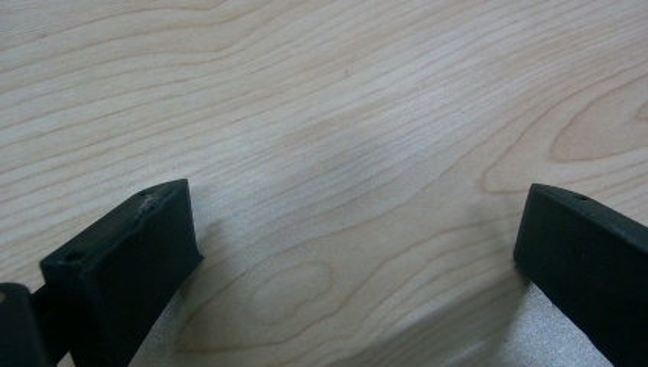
Quick one: depth of the spot at pixel 249,161 in cm? No need to be exact. Leave out the unit.
11
Say whether the spot at pixel 69,130 is located less than 6cm from the camera that shot this. (Y/N)
N
What's the camera's distance to the spot at pixel 174,283 in cm? No need to be exact. Leave out the unit.
8
Which is the more faraway one, the spot at pixel 311,311 or the spot at pixel 115,306?
spot at pixel 311,311
Estimate the camera's range to the spot at pixel 191,25. (Unit: cm) No need to be exact. Leave out the unit.
13
The spot at pixel 26,135 — depth in cm? No need to be exact. Leave out the unit.
11
So how far is the spot at pixel 311,311 from the spot at pixel 115,306 in cm? No need to be exact. Leave out the unit.
5
